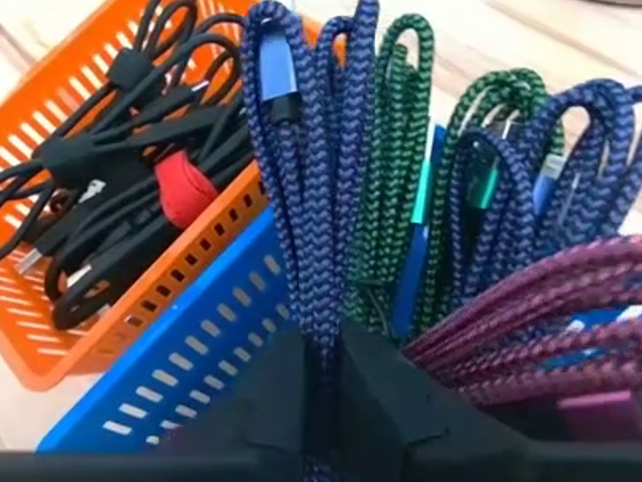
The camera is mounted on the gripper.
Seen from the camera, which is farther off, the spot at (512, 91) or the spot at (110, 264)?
spot at (110, 264)
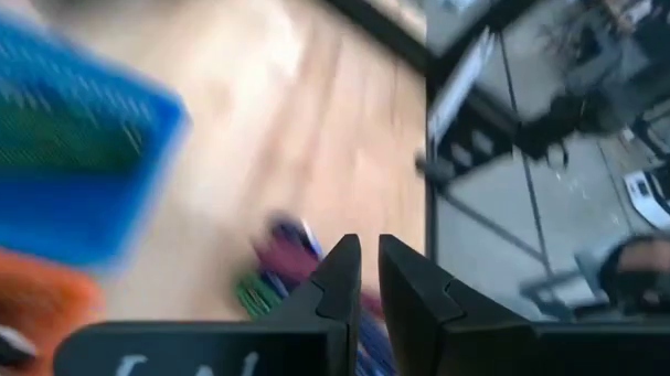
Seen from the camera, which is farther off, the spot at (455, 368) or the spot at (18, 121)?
spot at (18, 121)
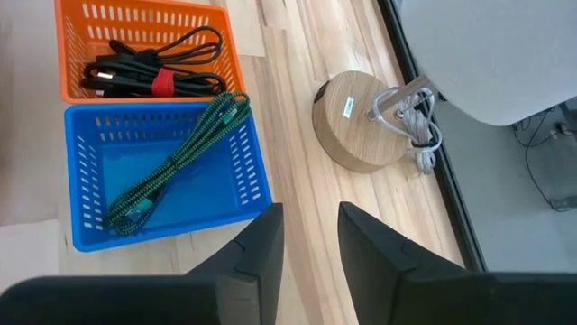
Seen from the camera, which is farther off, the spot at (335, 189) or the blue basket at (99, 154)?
spot at (335, 189)
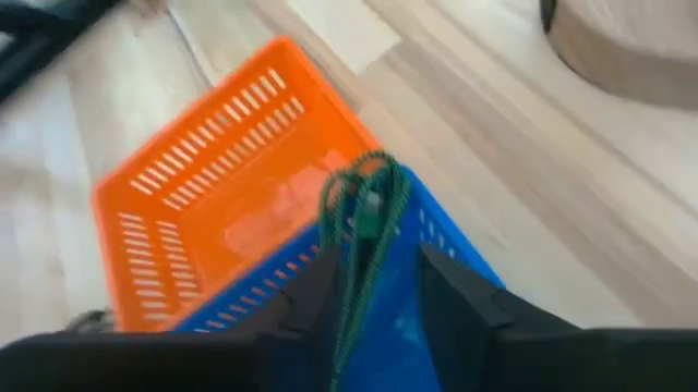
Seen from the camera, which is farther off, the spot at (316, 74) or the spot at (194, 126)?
spot at (194, 126)
